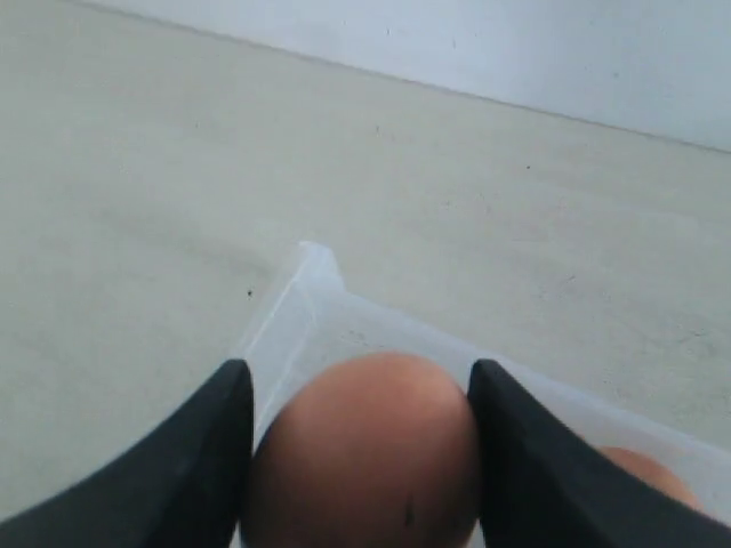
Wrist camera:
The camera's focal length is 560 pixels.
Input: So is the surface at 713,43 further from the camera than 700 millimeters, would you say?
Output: No
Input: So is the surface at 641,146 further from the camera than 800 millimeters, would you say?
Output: No
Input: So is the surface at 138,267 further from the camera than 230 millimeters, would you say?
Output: Yes
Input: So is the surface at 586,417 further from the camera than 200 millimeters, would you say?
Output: Yes
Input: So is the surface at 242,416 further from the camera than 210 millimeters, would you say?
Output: No
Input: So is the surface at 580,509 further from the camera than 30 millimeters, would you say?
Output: Yes
